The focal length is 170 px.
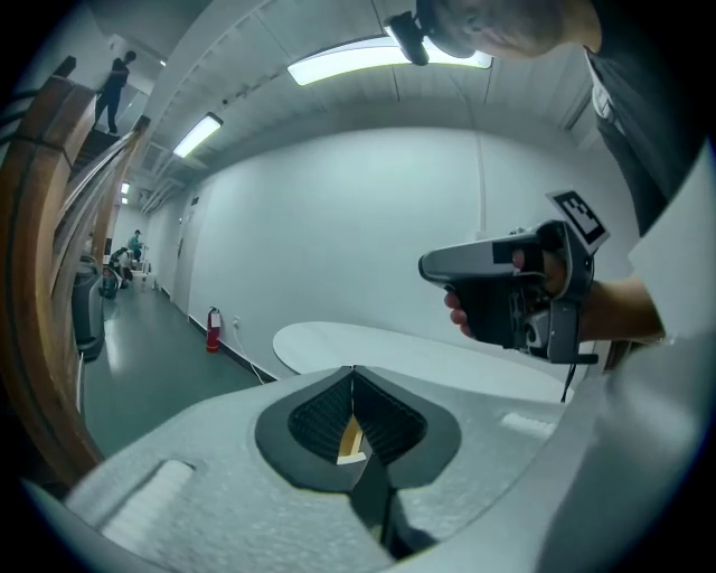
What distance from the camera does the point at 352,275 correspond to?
104.0 centimetres

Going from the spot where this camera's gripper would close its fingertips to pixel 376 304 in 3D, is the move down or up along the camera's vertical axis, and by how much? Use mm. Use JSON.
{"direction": "down", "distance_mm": 69}

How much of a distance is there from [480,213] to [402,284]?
24.85 inches

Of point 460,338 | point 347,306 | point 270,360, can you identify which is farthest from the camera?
point 270,360

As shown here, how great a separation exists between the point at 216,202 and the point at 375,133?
219.5 centimetres

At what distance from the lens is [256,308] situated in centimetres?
132.6

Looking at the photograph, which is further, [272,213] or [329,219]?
[272,213]

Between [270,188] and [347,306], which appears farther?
[270,188]

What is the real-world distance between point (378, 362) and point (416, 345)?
0.307 m

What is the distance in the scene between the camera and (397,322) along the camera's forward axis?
3.053 feet

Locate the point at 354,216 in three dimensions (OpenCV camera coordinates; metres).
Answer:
(-0.021, -0.447, 1.064)

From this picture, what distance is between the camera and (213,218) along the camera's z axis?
1763 millimetres

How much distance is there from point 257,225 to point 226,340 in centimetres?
124.6

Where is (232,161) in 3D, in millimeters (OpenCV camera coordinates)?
(-1794, -1762, 1766)

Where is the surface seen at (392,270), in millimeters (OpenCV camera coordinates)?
(202, -81, 961)

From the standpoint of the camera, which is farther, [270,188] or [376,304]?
[270,188]

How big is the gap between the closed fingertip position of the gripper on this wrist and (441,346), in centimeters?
83.9

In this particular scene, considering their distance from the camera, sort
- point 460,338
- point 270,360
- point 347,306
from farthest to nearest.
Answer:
point 270,360
point 347,306
point 460,338

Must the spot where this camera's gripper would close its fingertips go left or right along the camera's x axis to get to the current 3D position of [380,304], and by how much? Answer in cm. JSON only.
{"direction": "right", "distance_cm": 13.0}

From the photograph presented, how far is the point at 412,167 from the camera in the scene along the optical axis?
950 millimetres

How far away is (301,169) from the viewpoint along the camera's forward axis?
126.8 centimetres

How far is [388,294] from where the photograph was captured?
95.8cm

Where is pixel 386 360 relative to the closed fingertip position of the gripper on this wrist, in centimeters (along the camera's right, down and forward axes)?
(9.4, 21.3, 44.0)

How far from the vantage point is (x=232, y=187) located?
1661 mm

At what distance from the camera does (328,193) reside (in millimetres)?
1149

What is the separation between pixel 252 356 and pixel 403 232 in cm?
161.2

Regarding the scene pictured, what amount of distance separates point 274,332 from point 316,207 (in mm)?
1030
